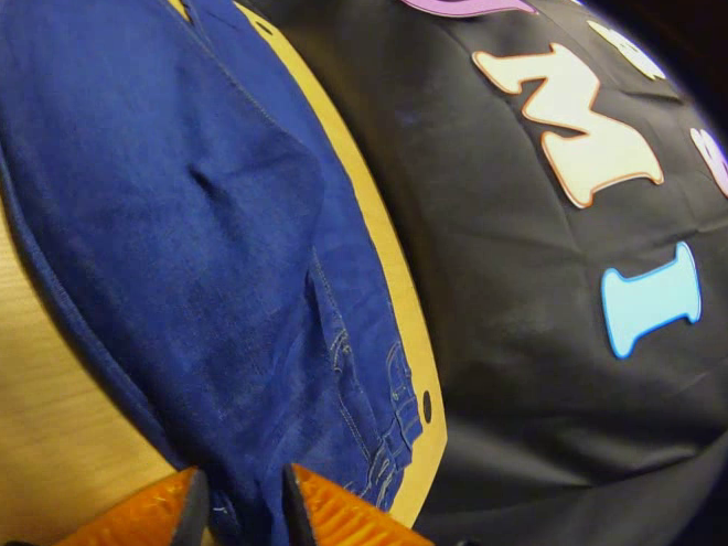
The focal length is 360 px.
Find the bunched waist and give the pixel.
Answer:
(247, 534)

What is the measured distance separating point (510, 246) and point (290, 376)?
19.80 inches

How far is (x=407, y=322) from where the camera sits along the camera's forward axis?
523 mm

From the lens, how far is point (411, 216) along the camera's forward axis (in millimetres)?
635

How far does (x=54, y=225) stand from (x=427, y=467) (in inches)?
22.86

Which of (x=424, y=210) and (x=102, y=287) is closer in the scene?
(x=102, y=287)

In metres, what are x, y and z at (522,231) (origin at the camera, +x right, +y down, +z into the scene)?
(0.280, -0.088, 0.563)

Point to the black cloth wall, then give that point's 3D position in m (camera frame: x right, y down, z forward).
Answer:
(522, 357), at (0.311, 0.159, 0.604)

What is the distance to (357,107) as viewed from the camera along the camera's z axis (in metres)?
0.627

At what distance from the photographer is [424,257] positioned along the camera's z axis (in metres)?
0.640

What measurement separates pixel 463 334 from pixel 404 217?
26.1 centimetres

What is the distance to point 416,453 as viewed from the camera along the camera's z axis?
0.431 m

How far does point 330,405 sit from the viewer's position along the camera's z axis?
218 millimetres

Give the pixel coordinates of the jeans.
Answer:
[170, 203]

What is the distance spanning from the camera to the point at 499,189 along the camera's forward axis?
0.566m

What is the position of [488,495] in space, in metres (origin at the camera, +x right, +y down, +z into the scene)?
(0.374, 0.578, 0.683)

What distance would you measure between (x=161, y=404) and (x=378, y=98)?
2.224 ft

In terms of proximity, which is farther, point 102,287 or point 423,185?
point 423,185

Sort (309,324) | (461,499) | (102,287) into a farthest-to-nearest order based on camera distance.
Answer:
(461,499) → (309,324) → (102,287)

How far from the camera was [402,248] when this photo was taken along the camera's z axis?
0.653 m
